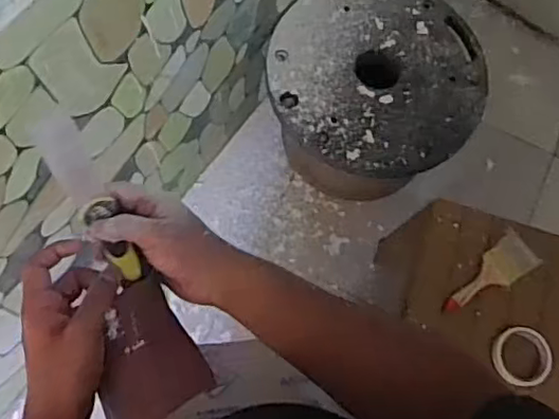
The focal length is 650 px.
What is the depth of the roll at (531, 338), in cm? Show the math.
Opposite edges: (490, 356), (553, 356)
True span ≈ 10.7 cm
Span in pixels = 553 − 490 = 63 px
Depth = focal length × true span / span in pixels = 650 × 10.7 / 63 = 110.4 cm
